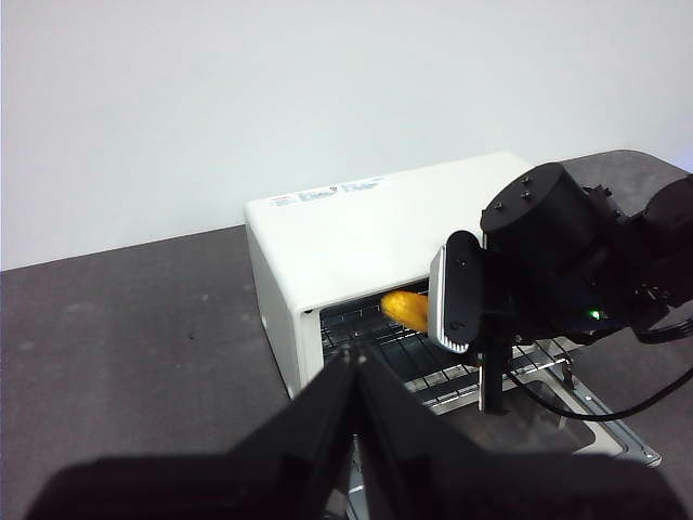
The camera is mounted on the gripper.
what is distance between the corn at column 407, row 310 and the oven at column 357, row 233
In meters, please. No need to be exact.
0.15m
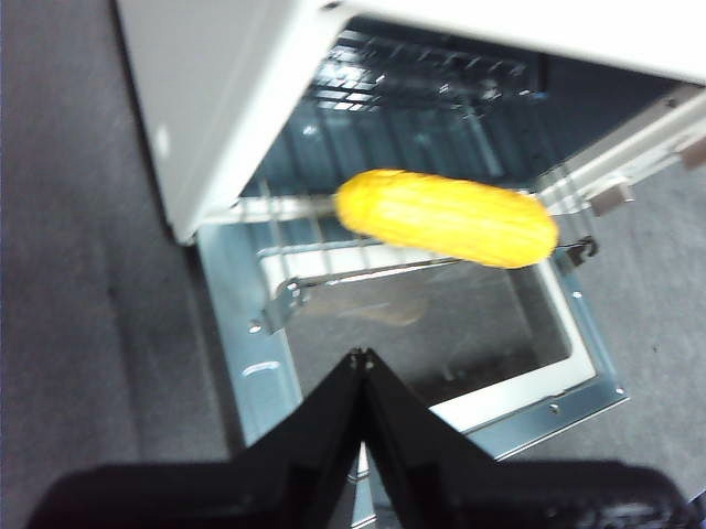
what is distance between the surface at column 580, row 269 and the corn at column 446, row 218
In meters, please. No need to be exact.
0.28m
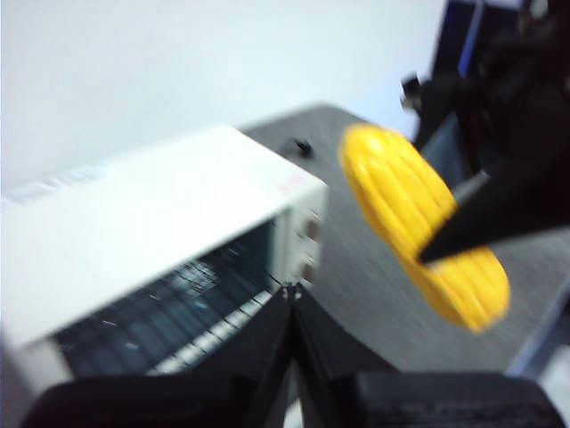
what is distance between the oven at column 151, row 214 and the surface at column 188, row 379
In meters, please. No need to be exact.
0.40m
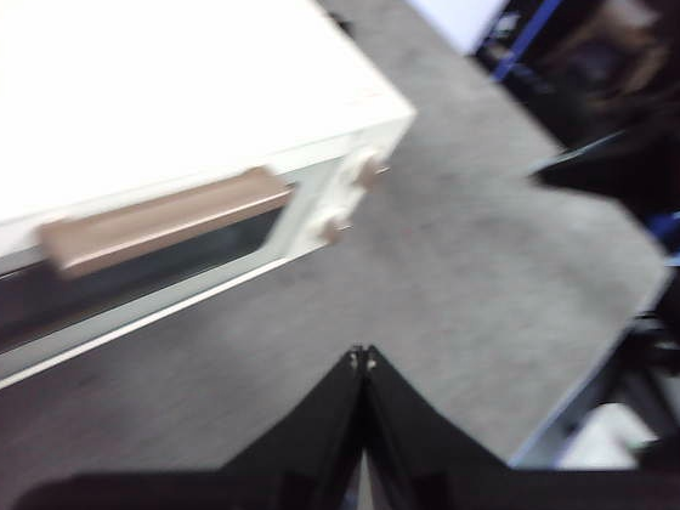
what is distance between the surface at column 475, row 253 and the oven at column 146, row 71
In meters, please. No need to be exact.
0.47m
